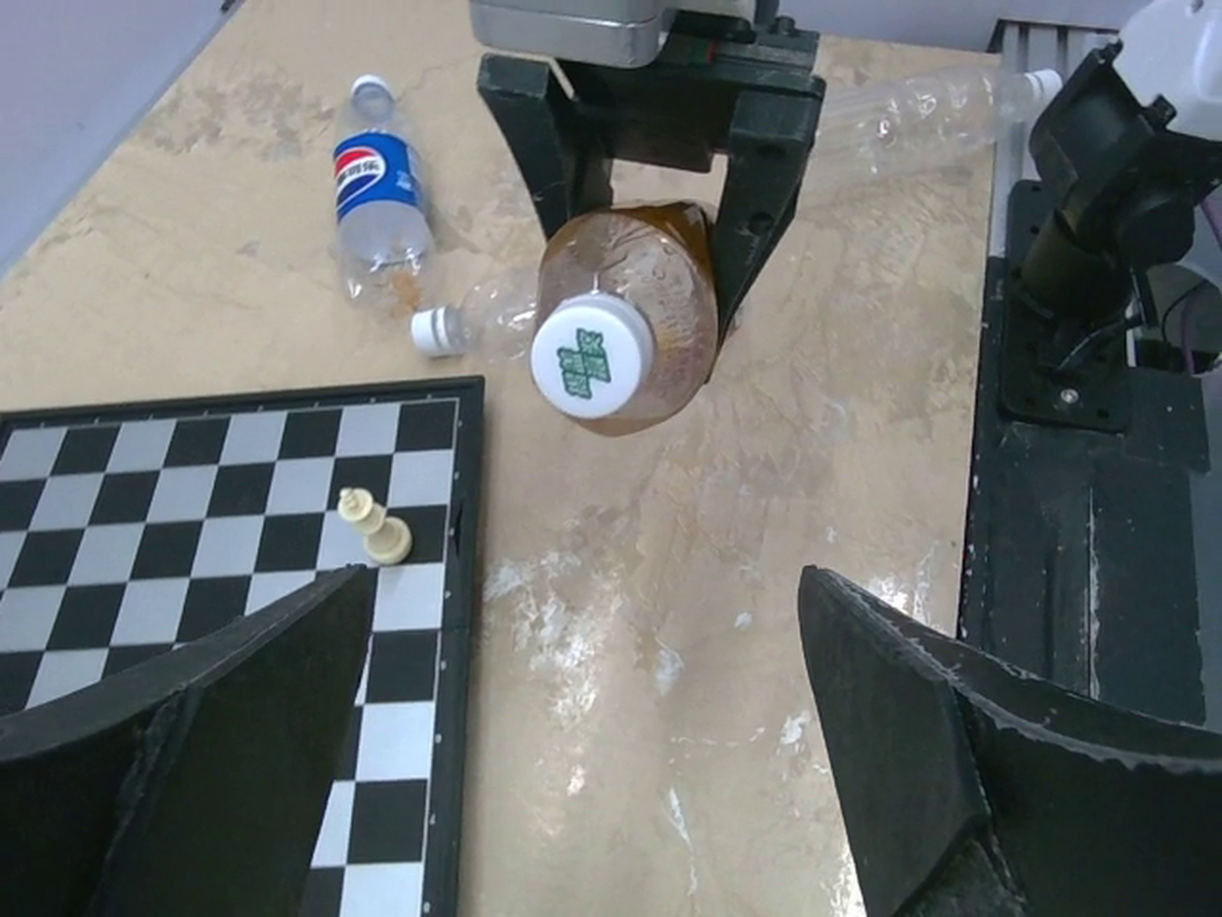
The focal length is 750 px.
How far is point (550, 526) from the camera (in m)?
0.428
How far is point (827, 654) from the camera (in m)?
0.128
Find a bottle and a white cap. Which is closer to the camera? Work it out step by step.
Bottle: pixel (384, 243), depth ≈ 49.3 cm
White cap: pixel (592, 352), depth ≈ 18.6 cm
Compare the depths: 18.6 < 49.3
Closer to the camera: white cap
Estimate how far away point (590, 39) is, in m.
0.152
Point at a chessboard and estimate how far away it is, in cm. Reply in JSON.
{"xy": [159, 520], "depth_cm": 42.3}
